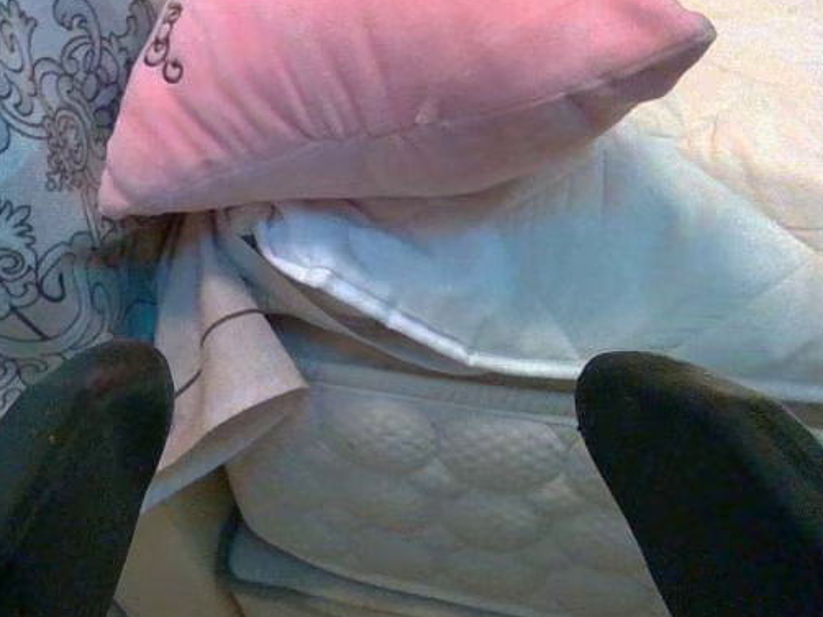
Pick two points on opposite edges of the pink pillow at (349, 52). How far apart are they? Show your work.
True size ≈ 24.9 cm
Opposite edges: (137, 67), (711, 29)
Size in the image = √((711 - 137)² + (67 - 29)²) = 575 px
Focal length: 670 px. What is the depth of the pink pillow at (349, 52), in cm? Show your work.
Distance = focal length × true size / size in the image = 670 × 24.9 / 575 = 29.0 cm
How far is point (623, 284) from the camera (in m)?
0.34
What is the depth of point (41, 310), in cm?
33.6
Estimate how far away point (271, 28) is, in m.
0.29
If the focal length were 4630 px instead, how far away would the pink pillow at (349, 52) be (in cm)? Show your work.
Distance = focal length × true size / size in the image = 4630 × 24.9 / 575 = 200.5 cm
